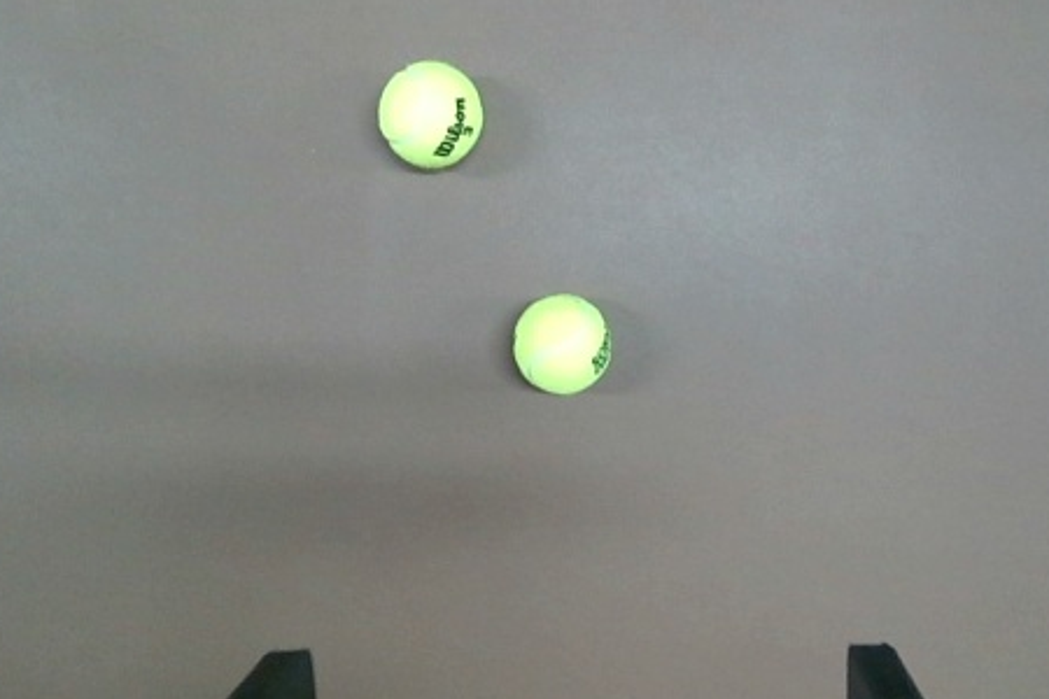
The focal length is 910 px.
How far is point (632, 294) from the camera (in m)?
0.66
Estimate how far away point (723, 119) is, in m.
0.65
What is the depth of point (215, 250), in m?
0.63
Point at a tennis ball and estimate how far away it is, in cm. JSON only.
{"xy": [432, 103], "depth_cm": 57.4}
